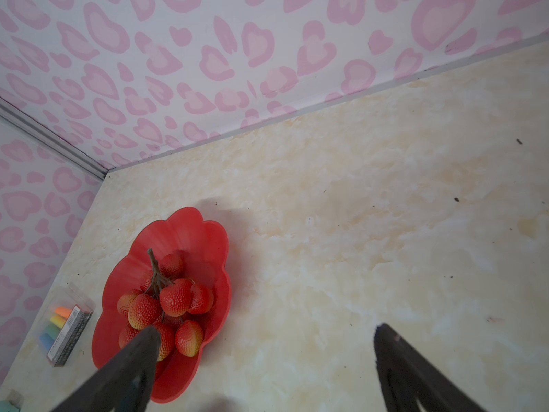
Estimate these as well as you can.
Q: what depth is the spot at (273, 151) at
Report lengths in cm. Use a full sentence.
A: The spot at (273, 151) lies at roughly 43.3 centimetres from the camera.
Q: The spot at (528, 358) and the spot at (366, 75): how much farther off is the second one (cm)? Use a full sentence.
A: The spot at (366, 75) is more remote from the camera than the spot at (528, 358) by 21.6 centimetres.
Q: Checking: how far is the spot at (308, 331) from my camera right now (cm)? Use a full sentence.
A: The spot at (308, 331) appears at a camera distance of 27.3 centimetres.
